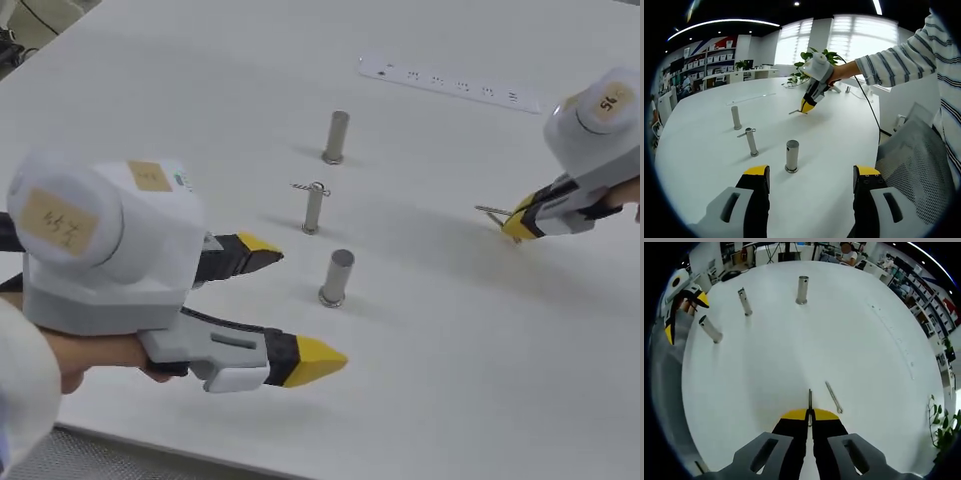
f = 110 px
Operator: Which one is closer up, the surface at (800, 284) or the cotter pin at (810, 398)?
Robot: cotter pin at (810, 398)
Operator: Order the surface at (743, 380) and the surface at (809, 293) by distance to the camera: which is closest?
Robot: surface at (743, 380)
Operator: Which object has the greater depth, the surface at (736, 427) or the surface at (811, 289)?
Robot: surface at (811, 289)
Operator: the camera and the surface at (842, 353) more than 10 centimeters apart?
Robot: Yes.
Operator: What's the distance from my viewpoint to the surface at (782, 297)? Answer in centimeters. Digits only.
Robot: 21.5
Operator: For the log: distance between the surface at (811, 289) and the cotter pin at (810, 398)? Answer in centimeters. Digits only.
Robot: 27.5
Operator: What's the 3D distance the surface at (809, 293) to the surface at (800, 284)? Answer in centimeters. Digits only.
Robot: 7.3
